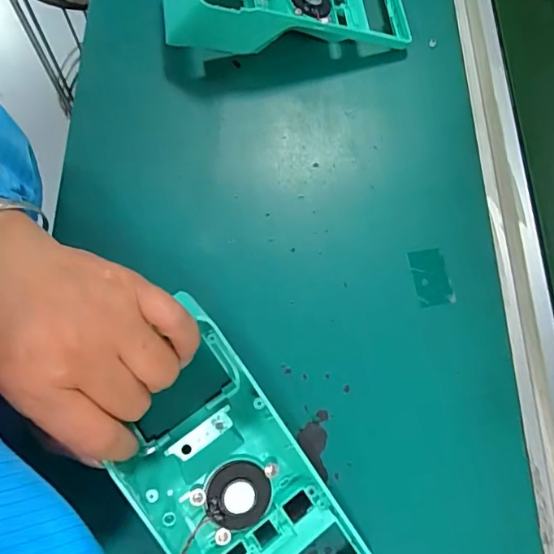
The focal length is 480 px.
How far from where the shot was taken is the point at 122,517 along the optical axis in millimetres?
255

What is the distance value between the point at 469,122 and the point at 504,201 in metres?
0.07

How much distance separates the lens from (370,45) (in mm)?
369

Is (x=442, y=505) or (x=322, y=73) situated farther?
(x=322, y=73)

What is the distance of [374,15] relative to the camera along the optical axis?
0.39 meters

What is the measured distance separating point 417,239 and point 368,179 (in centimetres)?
5.6

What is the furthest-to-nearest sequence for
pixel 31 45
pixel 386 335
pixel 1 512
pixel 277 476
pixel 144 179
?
pixel 31 45 → pixel 144 179 → pixel 386 335 → pixel 277 476 → pixel 1 512

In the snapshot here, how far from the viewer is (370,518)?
279 mm

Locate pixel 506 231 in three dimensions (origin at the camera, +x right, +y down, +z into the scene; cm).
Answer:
(16.6, -3.3, 33.9)

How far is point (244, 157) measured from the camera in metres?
0.34

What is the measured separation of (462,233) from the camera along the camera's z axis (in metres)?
0.33

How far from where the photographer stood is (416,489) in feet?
0.93

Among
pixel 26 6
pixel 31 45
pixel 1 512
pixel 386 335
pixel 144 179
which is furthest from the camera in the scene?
pixel 31 45

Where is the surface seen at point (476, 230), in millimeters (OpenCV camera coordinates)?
(142, -34, 335)

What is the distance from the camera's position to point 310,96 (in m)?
0.36

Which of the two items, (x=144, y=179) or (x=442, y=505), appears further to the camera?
(x=144, y=179)

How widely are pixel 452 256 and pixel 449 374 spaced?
8.1cm

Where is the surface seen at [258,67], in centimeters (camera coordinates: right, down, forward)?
(-1.4, -16.5, 37.0)

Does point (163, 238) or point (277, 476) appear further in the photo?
point (163, 238)

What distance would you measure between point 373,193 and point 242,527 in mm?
226

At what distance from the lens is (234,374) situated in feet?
0.96

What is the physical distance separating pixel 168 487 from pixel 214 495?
1.04 inches

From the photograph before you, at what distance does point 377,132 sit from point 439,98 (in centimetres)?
6.1
